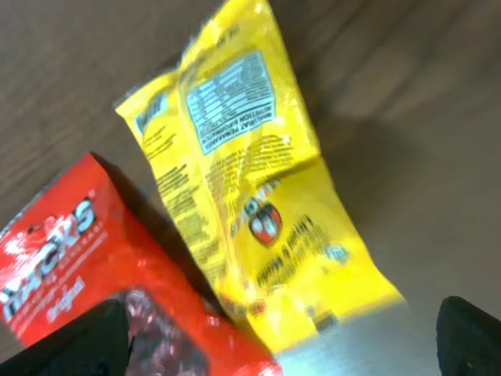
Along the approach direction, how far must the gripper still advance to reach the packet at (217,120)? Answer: About 10.1 centimetres along the axis.
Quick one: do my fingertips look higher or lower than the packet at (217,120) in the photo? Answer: The fingertips are lower in the photo.
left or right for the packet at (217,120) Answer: That's left.
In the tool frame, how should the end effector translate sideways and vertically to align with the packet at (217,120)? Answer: It's 2.7 centimetres to the left and 2.4 centimetres up in the gripper's frame.
